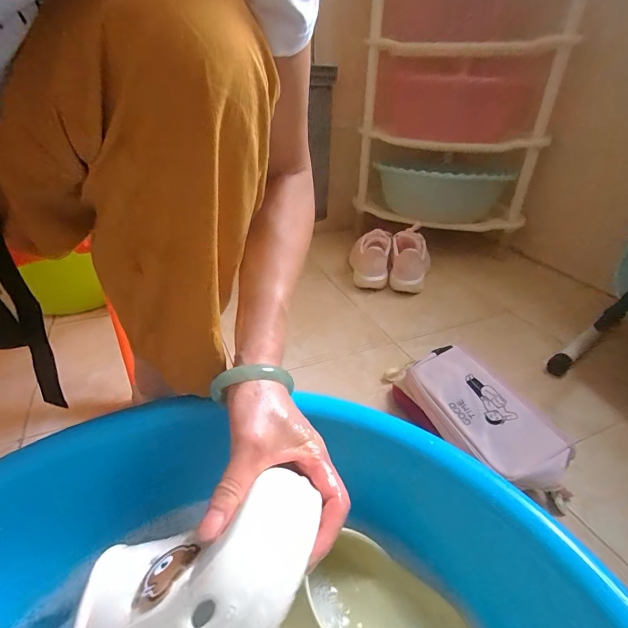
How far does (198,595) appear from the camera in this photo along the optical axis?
0.663 ft

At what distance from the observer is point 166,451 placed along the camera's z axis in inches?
15.14

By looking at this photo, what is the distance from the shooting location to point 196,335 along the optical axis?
304mm

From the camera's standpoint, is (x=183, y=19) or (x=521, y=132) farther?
(x=521, y=132)

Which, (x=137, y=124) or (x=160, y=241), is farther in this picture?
(x=160, y=241)

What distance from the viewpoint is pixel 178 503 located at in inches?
14.53

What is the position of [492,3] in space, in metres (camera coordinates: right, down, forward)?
(0.447, -0.779, 0.959)

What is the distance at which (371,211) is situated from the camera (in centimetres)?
110.4

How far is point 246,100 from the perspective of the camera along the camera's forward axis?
215 millimetres

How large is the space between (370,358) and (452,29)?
100.5cm

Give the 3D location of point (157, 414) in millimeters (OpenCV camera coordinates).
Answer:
(-161, 103, 393)

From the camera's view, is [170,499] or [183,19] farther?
[170,499]

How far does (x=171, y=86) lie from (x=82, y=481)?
0.343 metres

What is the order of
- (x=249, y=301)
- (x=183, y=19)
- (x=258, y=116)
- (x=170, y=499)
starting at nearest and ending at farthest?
(x=183, y=19) → (x=258, y=116) → (x=249, y=301) → (x=170, y=499)

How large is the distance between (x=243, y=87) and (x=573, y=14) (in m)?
0.918

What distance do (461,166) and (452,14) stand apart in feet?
1.315

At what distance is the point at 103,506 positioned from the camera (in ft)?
1.154

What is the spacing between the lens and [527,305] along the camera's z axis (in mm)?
893

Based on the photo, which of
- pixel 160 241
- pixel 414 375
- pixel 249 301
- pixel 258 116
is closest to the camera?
pixel 258 116

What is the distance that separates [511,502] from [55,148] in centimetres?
38.2

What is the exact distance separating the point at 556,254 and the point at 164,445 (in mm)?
1007

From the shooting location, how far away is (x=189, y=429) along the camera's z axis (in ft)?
1.288

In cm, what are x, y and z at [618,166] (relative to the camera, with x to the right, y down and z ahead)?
(66.0, -31.9, 82.9)
